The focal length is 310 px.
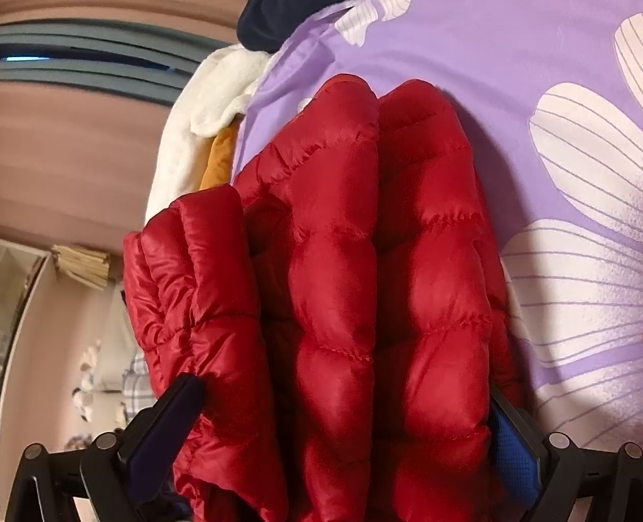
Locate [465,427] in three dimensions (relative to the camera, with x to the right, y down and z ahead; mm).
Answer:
(43, 49, 77)

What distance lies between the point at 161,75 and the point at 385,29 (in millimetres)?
995

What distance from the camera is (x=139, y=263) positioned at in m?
0.137

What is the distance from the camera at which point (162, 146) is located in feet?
1.907

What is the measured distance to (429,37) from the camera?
0.207 metres

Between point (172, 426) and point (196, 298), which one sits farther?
point (196, 298)

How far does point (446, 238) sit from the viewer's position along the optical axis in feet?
0.331

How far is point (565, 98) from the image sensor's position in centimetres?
10.5

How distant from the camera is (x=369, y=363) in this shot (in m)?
0.094

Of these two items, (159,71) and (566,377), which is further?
(159,71)

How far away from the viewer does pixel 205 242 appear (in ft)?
0.400

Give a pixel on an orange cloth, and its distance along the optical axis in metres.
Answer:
[219, 162], 0.528 metres

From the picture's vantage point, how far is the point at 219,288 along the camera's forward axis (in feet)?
0.380

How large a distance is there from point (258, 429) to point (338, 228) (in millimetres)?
77

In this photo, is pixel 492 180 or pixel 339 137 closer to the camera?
pixel 339 137

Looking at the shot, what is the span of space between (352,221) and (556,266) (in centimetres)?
8.6

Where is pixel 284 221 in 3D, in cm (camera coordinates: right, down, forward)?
(-1.6, -1.8, 13.9)

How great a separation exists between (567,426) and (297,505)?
0.110 m

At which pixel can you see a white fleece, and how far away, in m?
(199,108), 0.518 m
